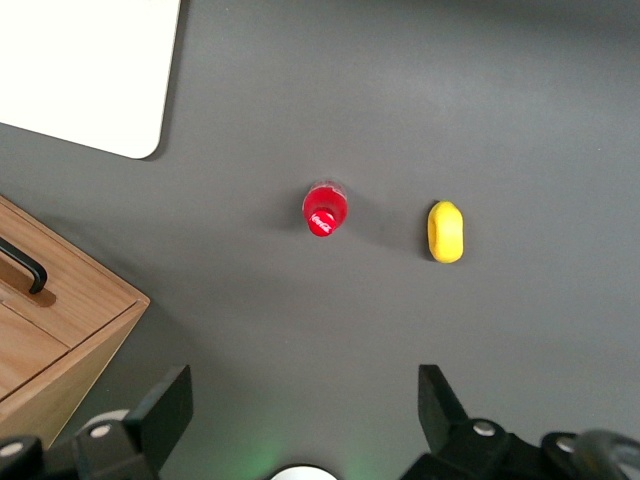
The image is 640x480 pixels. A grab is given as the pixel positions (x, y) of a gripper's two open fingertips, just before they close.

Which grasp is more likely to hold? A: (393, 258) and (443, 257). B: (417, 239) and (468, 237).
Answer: B

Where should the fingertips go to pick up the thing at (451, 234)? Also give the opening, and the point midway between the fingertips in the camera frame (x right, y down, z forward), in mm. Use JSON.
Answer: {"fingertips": [[421, 230], [464, 229]], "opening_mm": 59, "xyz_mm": [163, -15, 532]}

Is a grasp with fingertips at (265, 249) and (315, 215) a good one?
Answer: No

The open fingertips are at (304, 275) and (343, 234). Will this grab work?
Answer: No

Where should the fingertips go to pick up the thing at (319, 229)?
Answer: [[303, 185], [348, 239]]

